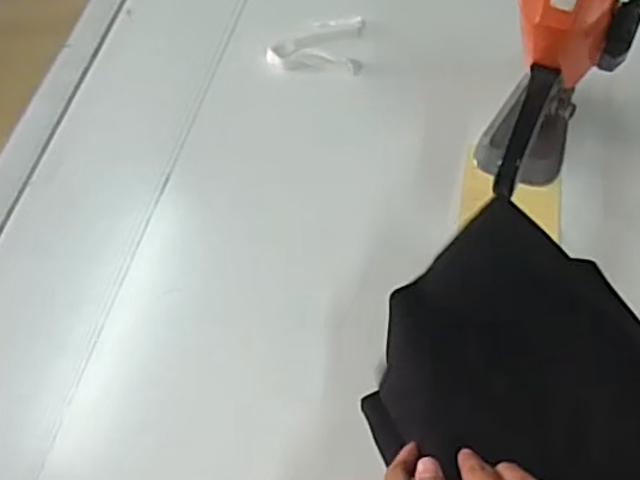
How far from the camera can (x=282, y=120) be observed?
837 mm

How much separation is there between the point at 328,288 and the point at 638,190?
0.344 meters

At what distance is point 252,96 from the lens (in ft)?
2.820

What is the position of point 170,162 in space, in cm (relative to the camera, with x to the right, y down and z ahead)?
(-16.8, -8.6, 81.9)

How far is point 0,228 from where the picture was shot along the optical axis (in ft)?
2.585

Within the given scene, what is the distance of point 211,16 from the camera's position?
929 mm

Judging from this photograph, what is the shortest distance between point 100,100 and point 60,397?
1.212 feet

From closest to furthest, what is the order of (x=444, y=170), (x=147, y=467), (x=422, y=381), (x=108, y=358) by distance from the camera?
(x=422, y=381) → (x=147, y=467) → (x=108, y=358) → (x=444, y=170)

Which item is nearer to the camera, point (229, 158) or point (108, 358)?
point (108, 358)

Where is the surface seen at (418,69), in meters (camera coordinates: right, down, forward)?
(0.123, -0.205, 0.846)

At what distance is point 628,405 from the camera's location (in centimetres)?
47.0

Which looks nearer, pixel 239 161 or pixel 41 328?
pixel 41 328

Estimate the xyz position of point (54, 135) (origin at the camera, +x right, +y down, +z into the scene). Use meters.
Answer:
(-0.302, -0.118, 0.842)

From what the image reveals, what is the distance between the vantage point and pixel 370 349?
2.151ft

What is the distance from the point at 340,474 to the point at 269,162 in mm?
369

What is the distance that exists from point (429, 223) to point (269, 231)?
0.173 m

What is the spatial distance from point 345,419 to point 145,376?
0.666 ft

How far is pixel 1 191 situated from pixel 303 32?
403 millimetres

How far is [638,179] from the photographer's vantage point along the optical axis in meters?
0.708

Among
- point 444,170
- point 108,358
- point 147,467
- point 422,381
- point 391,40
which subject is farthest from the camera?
point 391,40

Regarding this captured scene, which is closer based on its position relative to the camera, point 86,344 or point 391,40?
point 86,344

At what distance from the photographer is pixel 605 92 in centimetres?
82.9

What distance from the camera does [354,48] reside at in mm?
882
